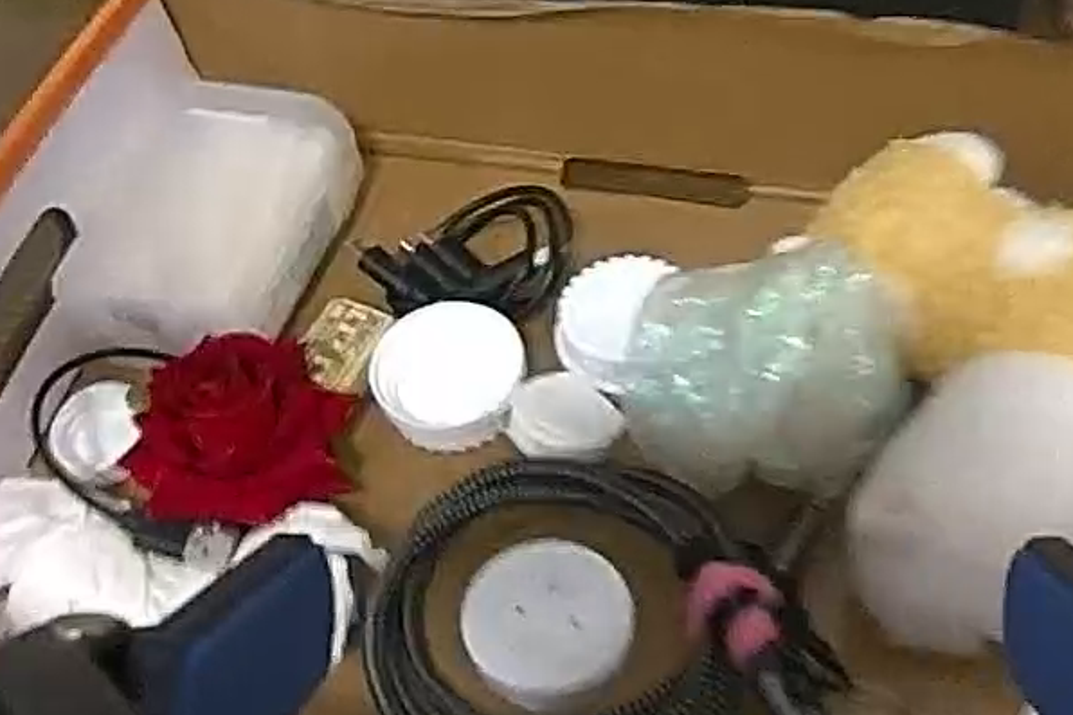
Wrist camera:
Question: Which way in the image should the rose at x=236, y=424 be dragged so it ends up nearer the white round lid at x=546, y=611, right or left?
Answer: right

Question: If the arm carries something sideways from the rose at x=236, y=424 to the white round lid, which direction does it move across the picture, right or left?
Answer: right

Question: A graduated filter darkens the photo progressively toward its top edge. Which of the rose at x=236, y=424 or the white round lid gets darkened more?
Answer: the rose

Question: If paint floods the photo upward from the bottom, does the rose at x=236, y=424 stay clear of it longer than the white round lid?
Answer: yes

